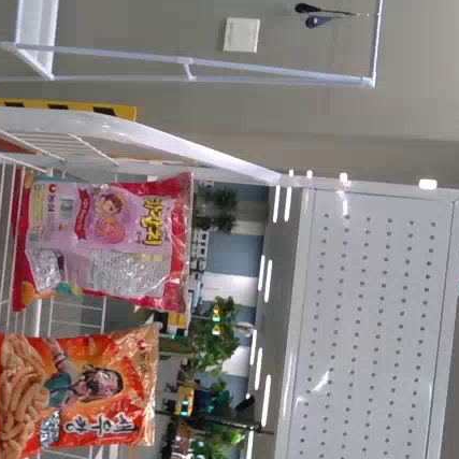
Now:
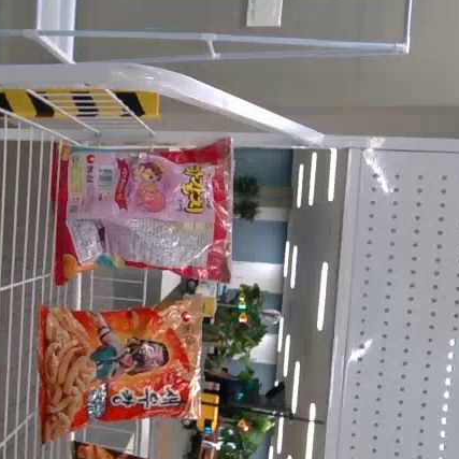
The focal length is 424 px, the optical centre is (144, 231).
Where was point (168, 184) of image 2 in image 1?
[127, 216]
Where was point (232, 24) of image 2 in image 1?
[210, 48]
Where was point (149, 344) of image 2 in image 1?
[104, 372]
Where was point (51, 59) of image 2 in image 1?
[28, 72]
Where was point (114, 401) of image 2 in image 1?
[67, 428]
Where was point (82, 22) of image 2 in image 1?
[62, 35]
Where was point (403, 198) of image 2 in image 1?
[352, 237]
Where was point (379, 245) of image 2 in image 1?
[329, 281]
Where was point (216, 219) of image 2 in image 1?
[174, 252]
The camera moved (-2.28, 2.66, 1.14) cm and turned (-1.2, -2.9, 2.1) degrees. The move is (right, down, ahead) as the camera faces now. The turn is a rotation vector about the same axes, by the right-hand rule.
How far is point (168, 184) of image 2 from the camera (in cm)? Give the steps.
Match in image 1: (127, 216)
Lens distortion: small
Corrected for the turn = (127, 216) rotated by (1.2, 2.9, -2.1) degrees = (148, 207)
Shift in y = 207 - 184 = 23 px
Pixels from centre = 207 - 231 = -24 px
Depth = (focal length * move down - pixels from centre * move ahead) / shift = (424 * 2.66 - (-24) * 1.14) / 23 = (1127.84 - (-27.36)) / 23 = 1155.2 / 23 = 50.2 cm
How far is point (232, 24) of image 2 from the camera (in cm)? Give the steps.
Match in image 1: (210, 48)
Lens distortion: small
Corrected for the turn = (210, 48) rotated by (1.2, 2.9, -2.1) degrees = (226, 33)
Shift in y = 33 - 24 = 9 px, too small to triangulate
Depth by eye ≈ 152.7 cm
